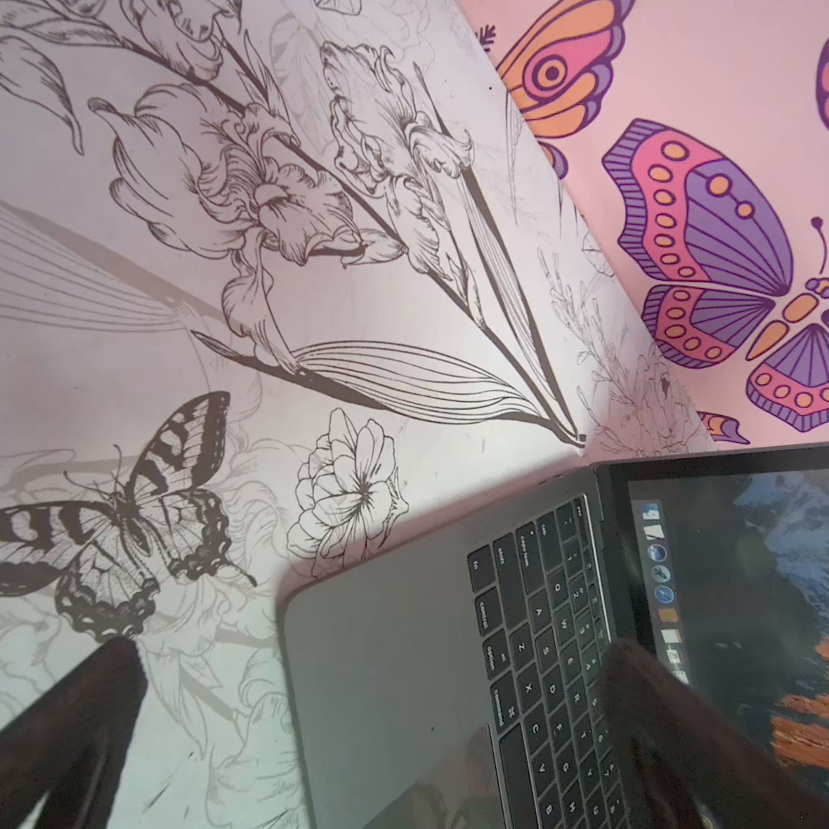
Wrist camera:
**The gripper tips — how far from the laptop?**
Distance is 252 mm.

**In a straight line, how far is the trackpad from the fingertips?**
Roughly 160 mm.

